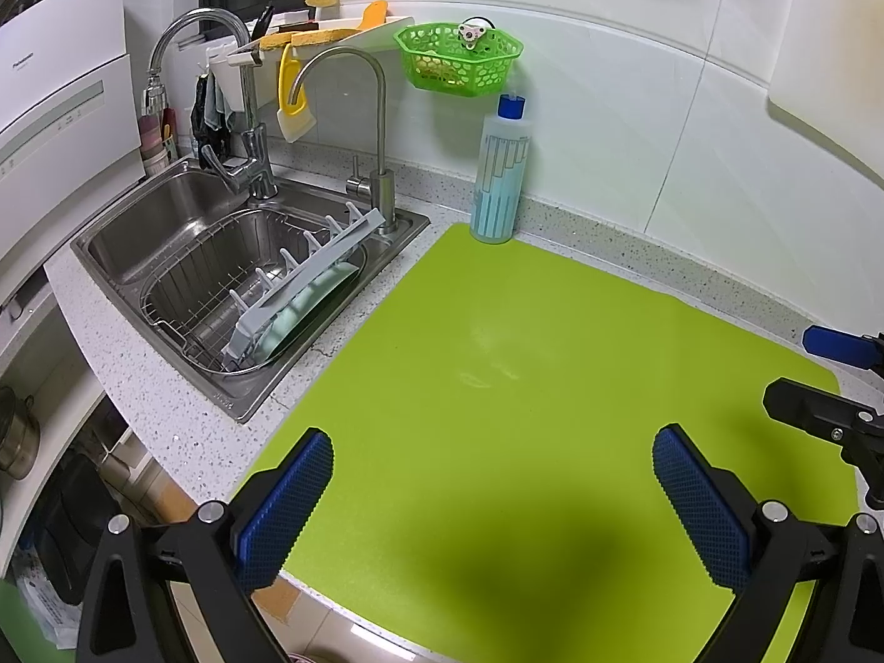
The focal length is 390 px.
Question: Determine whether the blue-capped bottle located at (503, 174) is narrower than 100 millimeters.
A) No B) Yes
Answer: B

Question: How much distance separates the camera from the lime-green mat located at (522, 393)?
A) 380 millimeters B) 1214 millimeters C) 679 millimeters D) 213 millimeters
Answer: A

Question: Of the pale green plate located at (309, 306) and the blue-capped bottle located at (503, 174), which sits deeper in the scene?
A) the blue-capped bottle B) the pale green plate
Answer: A

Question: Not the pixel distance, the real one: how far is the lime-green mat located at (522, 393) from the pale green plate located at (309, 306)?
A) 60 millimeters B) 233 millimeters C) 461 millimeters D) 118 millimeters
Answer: B

